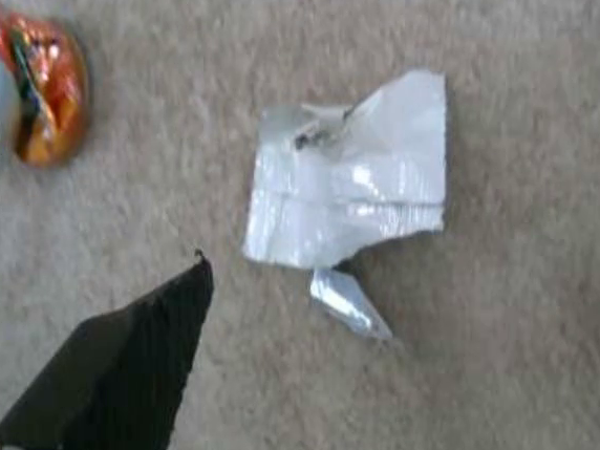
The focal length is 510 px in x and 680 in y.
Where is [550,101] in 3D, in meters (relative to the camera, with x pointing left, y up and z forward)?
(-0.072, 0.027, 0.138)

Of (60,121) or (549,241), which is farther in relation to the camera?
(60,121)

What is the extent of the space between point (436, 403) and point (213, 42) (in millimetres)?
131

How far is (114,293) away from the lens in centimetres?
22.4

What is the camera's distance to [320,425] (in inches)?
6.73

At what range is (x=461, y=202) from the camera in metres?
0.150

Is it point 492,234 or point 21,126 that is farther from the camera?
point 21,126

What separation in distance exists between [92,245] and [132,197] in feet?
0.089

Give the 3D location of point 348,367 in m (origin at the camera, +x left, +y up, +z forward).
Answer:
(-0.017, -0.036, 0.167)

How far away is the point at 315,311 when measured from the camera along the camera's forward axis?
0.174m

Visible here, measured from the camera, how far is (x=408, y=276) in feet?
0.518

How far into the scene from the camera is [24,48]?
0.232m

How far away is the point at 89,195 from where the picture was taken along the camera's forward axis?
0.235 metres

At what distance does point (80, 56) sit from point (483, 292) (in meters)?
0.190

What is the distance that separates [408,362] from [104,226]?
0.464 feet

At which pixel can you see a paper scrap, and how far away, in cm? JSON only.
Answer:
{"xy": [348, 183], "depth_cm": 16.5}

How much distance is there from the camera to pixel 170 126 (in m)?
0.213

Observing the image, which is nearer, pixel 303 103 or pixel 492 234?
pixel 492 234
